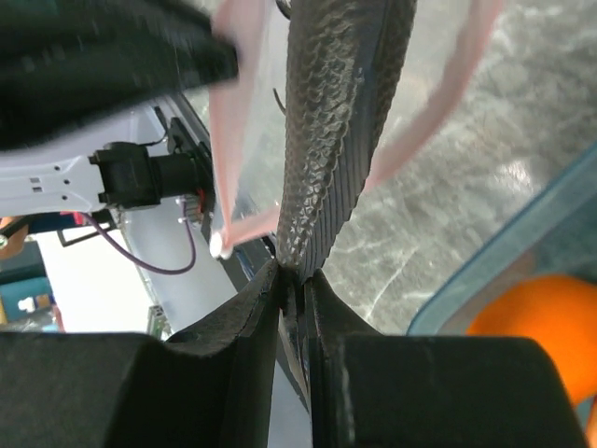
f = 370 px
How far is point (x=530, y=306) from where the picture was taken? 17.1 cm
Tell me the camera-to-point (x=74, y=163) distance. 42.8 cm
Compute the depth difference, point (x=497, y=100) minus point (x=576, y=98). 2.9 cm
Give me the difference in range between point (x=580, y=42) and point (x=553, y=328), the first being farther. 2.6 cm
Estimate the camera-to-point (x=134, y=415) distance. 3.4 cm
